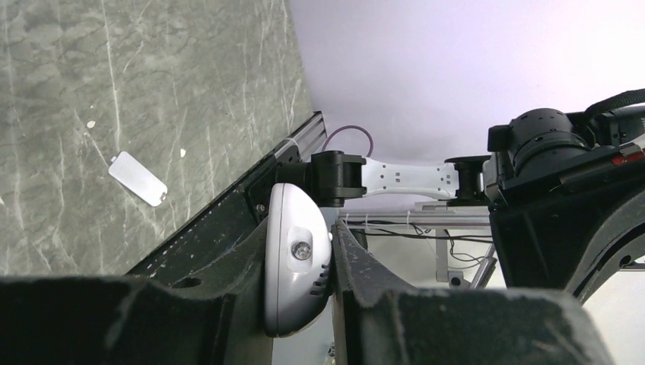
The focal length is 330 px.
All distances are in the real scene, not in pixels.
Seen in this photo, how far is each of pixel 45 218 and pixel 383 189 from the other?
1.361 ft

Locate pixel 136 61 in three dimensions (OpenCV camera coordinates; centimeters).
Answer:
(-18.5, -12.3, 32.6)

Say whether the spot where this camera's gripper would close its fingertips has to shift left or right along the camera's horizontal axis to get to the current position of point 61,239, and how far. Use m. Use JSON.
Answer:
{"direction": "left", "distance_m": 0.198}

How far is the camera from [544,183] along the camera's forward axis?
0.735ft

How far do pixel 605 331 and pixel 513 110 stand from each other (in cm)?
75.3

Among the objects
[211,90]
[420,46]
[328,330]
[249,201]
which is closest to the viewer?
[211,90]

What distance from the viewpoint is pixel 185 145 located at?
1.255 feet

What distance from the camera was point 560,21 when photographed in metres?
0.582

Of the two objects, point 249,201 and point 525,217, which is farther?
point 249,201

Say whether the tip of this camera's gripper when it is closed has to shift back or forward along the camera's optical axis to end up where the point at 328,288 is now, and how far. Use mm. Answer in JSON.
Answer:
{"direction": "back", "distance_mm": 54}

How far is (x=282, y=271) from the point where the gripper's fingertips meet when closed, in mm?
60

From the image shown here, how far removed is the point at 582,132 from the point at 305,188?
1.172 feet

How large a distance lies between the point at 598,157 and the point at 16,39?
406mm

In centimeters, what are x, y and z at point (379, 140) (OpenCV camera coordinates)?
(13.9, -10.5, 78.3)

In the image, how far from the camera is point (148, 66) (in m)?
0.340

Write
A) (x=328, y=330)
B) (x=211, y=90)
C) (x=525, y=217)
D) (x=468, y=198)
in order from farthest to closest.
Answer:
1. (x=328, y=330)
2. (x=468, y=198)
3. (x=211, y=90)
4. (x=525, y=217)

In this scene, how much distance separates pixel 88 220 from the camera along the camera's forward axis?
27.6 centimetres

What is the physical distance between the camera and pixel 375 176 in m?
0.520

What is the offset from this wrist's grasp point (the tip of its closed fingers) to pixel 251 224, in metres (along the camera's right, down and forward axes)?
(-0.101, 0.043, 0.350)

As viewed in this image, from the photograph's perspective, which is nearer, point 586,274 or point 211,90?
point 586,274

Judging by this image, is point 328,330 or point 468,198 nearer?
point 468,198

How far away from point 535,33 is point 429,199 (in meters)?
0.425

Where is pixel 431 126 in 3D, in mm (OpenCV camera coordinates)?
(245, -129, 732)

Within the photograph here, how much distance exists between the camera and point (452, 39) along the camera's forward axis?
2.113 ft

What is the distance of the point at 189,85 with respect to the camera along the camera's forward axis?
394 millimetres

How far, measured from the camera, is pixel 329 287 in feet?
0.314

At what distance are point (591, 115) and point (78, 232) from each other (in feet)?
1.455
